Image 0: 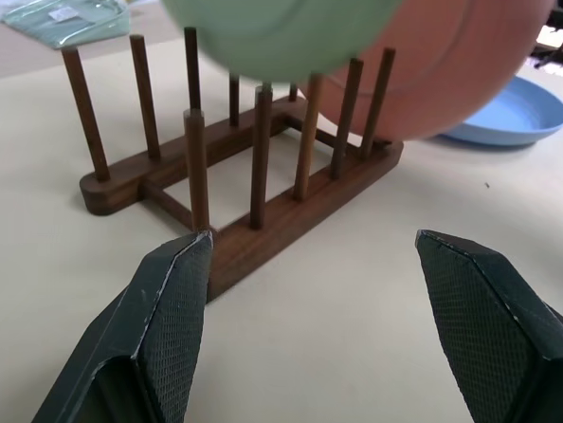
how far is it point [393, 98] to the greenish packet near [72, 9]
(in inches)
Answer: 18.5 inches.
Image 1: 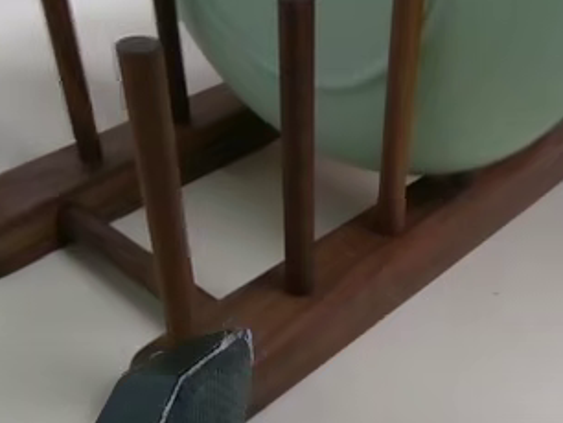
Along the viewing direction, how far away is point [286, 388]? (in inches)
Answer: 7.2 inches.
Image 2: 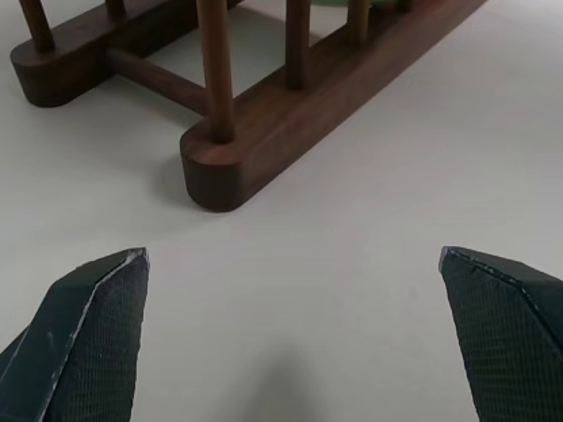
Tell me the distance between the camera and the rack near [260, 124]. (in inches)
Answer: 6.5 inches.
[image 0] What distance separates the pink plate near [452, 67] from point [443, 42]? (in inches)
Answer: 0.6 inches.
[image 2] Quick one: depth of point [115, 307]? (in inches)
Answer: 3.2 inches.
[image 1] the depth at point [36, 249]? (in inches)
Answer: 8.9 inches.
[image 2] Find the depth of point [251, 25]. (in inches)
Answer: 9.9 inches.
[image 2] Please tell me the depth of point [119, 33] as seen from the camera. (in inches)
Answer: 8.4 inches.
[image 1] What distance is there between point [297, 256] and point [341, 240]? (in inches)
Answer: 1.1 inches.
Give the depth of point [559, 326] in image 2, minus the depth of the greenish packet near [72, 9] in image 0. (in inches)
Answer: -16.4 inches.
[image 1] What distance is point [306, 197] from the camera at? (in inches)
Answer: 6.7 inches.
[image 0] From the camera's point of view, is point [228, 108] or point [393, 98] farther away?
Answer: Point [228, 108].
